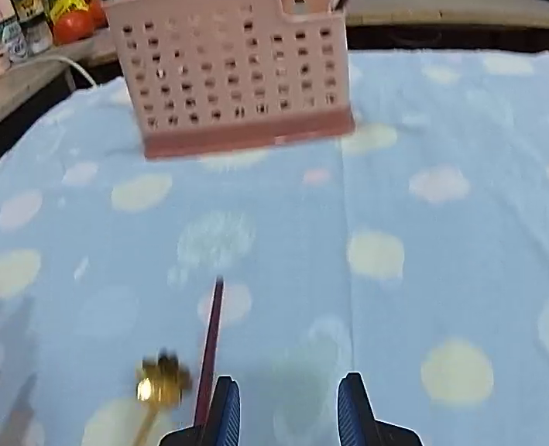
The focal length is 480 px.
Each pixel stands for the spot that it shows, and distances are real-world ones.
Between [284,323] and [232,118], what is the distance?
0.673 feet

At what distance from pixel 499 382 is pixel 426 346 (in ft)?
0.129

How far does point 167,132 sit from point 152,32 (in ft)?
0.296

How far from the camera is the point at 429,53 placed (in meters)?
0.532

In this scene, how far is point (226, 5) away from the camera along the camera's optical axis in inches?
12.98

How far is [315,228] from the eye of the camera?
29.5cm

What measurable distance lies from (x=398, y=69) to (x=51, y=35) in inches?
31.67

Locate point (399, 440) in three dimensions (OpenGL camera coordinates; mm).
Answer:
(25, -43, -87)

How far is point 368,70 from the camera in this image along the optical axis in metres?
0.509

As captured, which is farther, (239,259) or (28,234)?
(28,234)

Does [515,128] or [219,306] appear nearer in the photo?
[219,306]

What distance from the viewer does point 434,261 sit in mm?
256

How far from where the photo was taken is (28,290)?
0.967ft

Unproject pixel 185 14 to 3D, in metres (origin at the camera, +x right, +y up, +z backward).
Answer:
(-0.067, 0.158, -0.334)

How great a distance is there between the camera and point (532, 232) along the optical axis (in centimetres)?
26.1

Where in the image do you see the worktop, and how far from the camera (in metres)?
(516,233), 0.262 metres

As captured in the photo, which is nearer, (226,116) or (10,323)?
(10,323)

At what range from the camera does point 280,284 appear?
0.859 ft
